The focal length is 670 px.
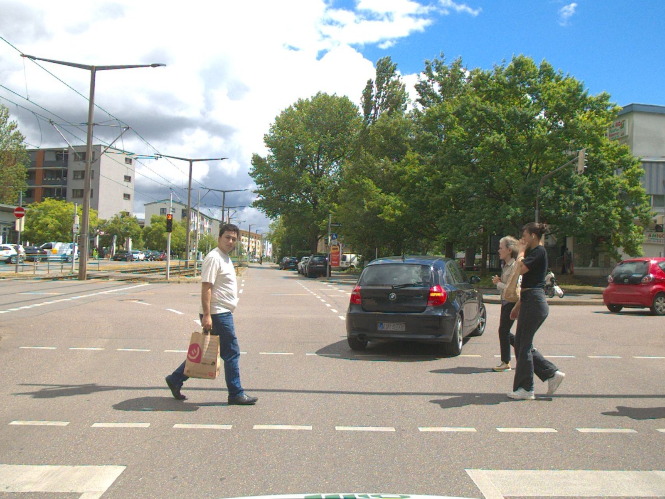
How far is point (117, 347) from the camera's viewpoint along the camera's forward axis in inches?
397

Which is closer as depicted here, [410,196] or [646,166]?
[646,166]

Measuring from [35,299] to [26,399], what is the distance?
14.5m

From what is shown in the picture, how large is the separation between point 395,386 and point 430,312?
6.56 feet

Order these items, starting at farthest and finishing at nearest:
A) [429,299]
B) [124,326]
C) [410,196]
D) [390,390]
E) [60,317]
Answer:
[410,196], [60,317], [124,326], [429,299], [390,390]

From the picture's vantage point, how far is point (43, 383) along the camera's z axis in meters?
7.39

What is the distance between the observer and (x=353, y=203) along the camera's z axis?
164 ft

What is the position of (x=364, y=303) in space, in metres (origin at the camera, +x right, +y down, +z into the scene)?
(0.46, 0.75, 9.77)

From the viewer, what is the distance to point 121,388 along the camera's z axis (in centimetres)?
724

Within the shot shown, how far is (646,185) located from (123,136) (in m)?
30.2

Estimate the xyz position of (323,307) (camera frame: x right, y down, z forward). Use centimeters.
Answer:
(-26, 155, 1877)

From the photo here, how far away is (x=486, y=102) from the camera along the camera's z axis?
38.3 meters

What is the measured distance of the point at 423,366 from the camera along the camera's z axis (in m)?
8.93

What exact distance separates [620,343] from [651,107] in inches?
1357

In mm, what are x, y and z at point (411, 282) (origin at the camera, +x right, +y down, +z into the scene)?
(1111, 444, 9473)

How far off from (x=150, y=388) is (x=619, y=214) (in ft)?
107

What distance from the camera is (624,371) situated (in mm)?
8665

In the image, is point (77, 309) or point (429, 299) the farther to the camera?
point (77, 309)

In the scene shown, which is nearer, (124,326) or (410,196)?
(124,326)

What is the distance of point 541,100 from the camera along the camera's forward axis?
37.1 metres

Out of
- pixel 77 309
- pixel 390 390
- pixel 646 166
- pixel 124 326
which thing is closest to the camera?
pixel 390 390

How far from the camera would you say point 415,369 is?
28.4 feet

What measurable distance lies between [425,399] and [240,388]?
191 centimetres
